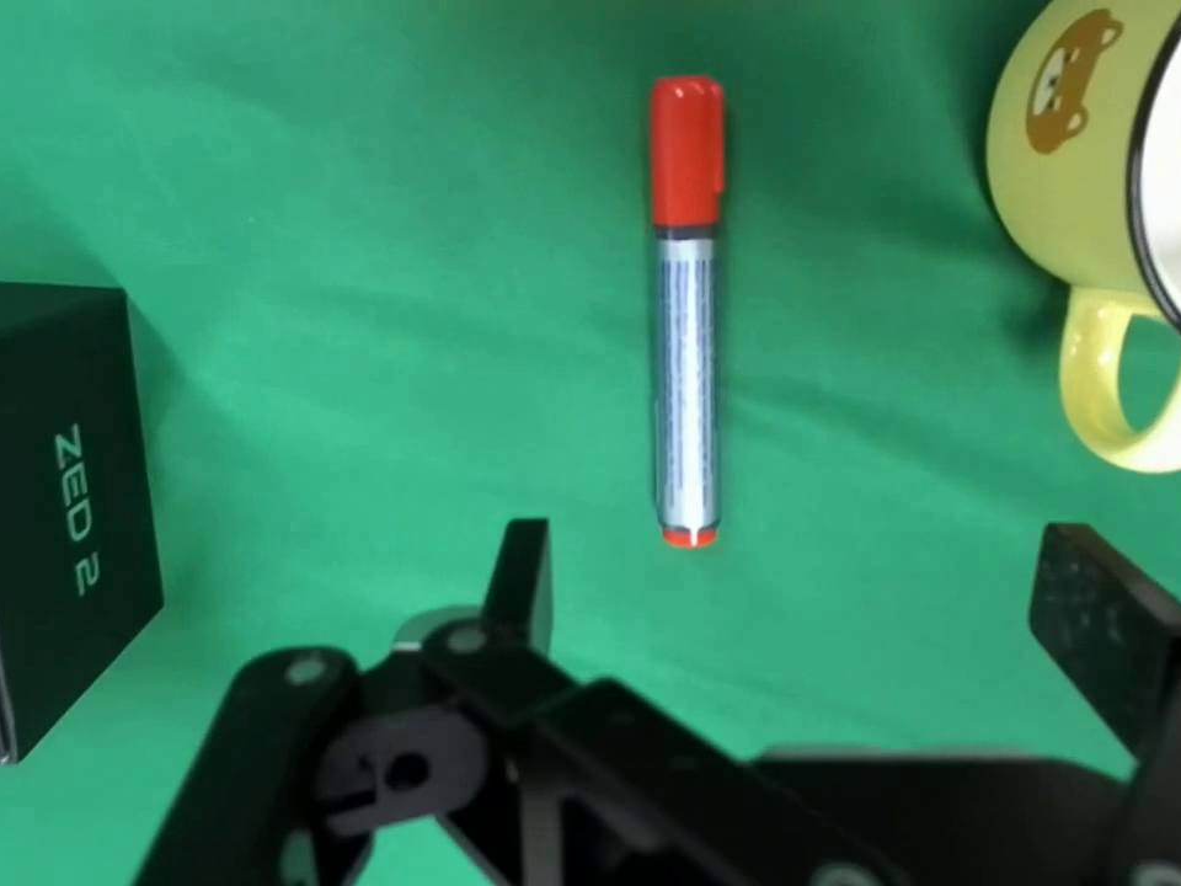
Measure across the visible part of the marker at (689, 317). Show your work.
True size ≈ 12.9 cm
Edge pixels: (686, 78), (693, 548)
Size in pixels = √((693 - 686)² + (548 - 78)²) = 470 px
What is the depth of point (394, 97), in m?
0.236
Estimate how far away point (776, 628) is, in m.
0.295
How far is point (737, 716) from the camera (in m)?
0.307
